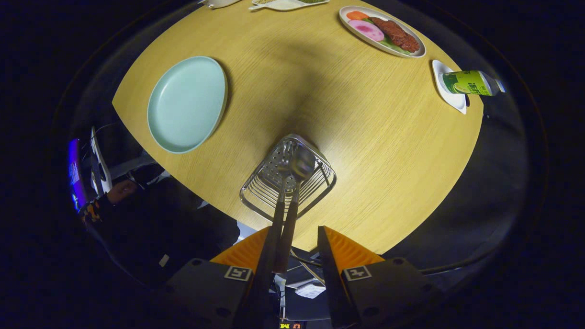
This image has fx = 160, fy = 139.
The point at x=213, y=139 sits two hundred fifty-three millimetres from the camera.
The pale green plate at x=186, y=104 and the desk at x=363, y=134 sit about three hundred twenty-eight millimetres from each other.
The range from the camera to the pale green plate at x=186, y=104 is two hundred thirty millimetres.
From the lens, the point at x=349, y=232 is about two hundred ninety-four millimetres away.
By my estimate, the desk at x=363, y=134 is two hundred thirty-two millimetres from the camera.
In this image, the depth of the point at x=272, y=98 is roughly two hundred twenty-seven millimetres.
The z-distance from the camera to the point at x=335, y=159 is two hundred forty-nine millimetres.
